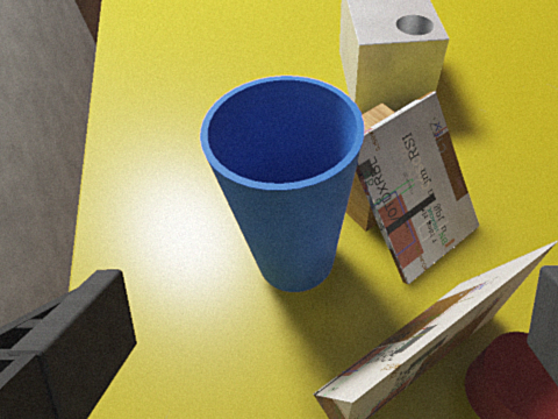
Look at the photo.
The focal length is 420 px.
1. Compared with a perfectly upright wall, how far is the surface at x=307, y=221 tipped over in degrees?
Approximately 5 deg
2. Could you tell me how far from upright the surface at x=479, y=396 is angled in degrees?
Approximately 0 deg
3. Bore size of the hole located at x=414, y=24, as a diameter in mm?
Approximately 28 mm
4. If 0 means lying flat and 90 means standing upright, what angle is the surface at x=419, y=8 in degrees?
Approximately 0 deg
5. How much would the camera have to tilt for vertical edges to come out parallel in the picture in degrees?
Approximately 53 deg
